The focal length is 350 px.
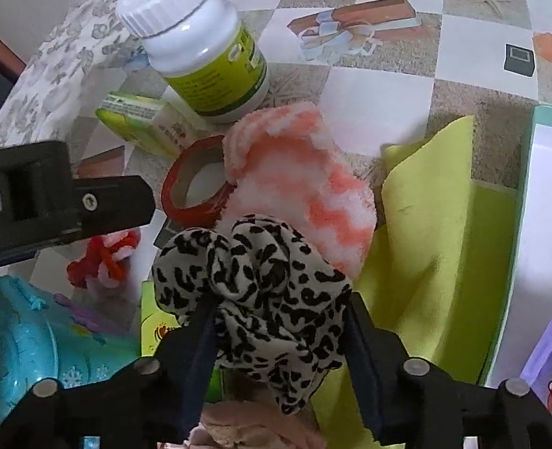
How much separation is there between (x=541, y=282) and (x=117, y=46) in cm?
41.8

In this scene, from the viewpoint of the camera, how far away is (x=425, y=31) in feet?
0.616

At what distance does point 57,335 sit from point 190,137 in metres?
0.139

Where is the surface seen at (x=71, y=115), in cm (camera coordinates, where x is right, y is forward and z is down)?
(-21.3, 30.4, -11.1)

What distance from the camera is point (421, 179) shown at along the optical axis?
0.138m

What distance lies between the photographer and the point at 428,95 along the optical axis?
0.571ft

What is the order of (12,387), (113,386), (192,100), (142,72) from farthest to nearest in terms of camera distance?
1. (142,72)
2. (192,100)
3. (12,387)
4. (113,386)

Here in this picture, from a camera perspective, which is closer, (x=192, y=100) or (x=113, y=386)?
(x=113, y=386)

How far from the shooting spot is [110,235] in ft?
0.651

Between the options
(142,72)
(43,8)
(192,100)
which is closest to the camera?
(192,100)

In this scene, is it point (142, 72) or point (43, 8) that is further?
point (43, 8)

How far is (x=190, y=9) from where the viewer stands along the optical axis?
13.8 cm

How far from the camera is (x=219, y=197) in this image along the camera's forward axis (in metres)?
0.180

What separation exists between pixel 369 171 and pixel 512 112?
0.092 m

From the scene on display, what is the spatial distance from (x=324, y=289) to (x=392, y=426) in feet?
0.163

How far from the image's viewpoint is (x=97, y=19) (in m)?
0.382

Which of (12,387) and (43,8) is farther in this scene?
(43,8)

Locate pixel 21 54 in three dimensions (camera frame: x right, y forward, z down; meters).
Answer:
(-1.040, 1.009, -0.674)

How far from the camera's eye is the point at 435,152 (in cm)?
13.9

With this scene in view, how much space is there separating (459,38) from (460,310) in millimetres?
166

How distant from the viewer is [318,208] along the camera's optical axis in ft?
0.430

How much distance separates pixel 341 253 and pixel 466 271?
61 mm

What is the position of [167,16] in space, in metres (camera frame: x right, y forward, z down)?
(-0.051, 0.135, -0.096)
